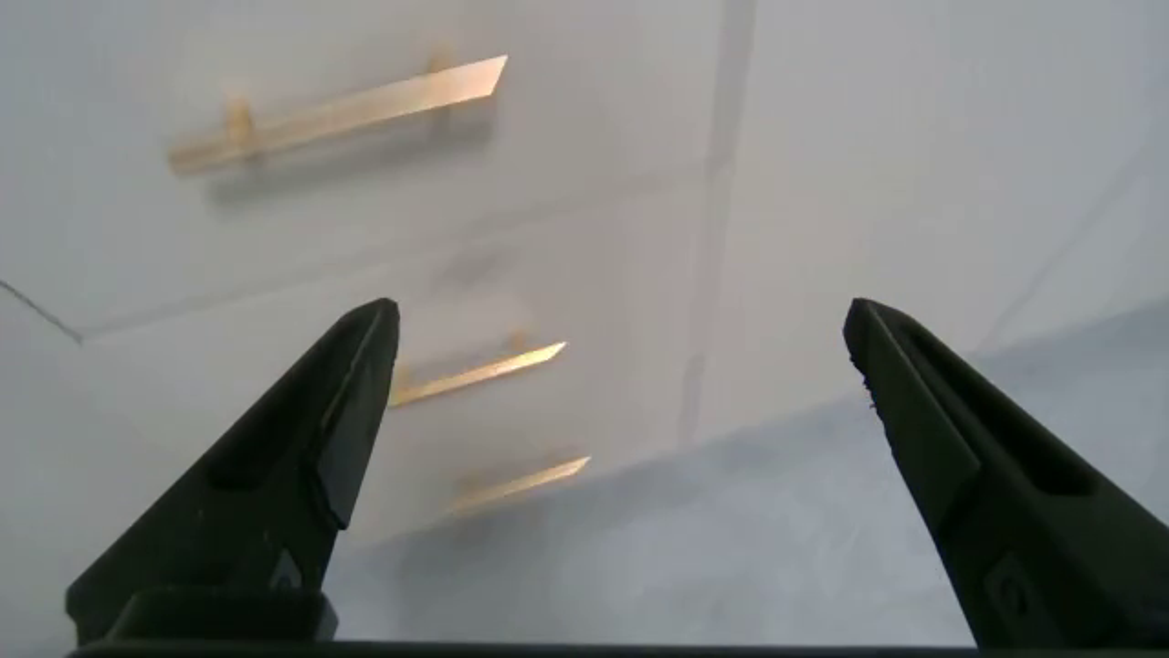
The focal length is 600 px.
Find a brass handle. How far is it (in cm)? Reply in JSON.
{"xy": [464, 83], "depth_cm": 29.3}
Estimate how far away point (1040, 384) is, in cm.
88.3
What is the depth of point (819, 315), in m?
0.579
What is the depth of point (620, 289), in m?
0.448
